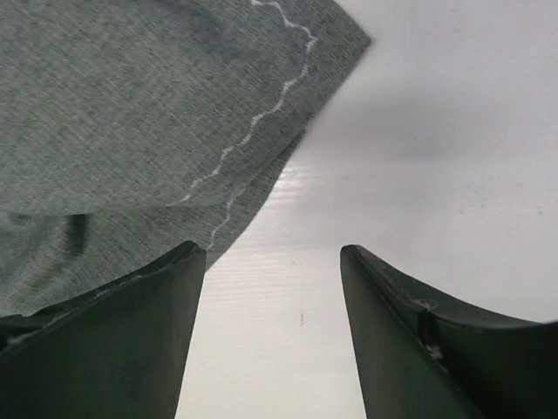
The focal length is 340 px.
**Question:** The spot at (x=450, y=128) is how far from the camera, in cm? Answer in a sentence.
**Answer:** In camera coordinates, the spot at (x=450, y=128) has a depth of 18.8 cm.

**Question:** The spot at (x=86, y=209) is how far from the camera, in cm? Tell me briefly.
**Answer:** The spot at (x=86, y=209) sits 18.6 cm from the camera.

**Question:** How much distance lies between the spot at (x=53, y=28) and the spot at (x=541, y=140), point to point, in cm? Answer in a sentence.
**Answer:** The vector from the spot at (x=53, y=28) to the spot at (x=541, y=140) has a length of 25.1 cm.

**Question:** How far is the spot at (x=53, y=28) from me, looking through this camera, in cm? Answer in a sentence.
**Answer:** The camera sees the spot at (x=53, y=28) at a depth of 14.9 cm.

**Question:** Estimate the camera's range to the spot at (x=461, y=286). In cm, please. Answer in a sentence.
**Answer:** The distance between the lens and the spot at (x=461, y=286) is 23.2 cm.

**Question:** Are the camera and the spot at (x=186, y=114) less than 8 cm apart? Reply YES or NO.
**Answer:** NO

